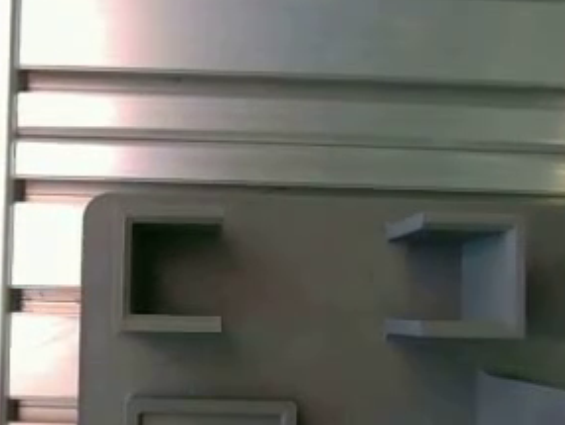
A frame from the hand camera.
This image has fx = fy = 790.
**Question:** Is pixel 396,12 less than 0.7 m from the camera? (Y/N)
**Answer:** Y

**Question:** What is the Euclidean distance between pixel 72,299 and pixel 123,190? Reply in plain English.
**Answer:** About 0.044 m.

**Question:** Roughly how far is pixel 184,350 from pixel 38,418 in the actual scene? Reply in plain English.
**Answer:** Straight line: 0.059 m.

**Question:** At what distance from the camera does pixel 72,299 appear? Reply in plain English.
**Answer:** It's about 0.276 m away.

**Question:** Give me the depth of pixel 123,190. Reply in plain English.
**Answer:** Its depth is about 0.282 m.

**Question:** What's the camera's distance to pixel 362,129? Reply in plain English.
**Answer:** Somewhere near 0.296 m.

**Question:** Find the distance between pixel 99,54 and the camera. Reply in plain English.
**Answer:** It's roughly 0.286 m from the lens.

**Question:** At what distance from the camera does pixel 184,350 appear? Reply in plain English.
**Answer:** 0.271 m from the camera.

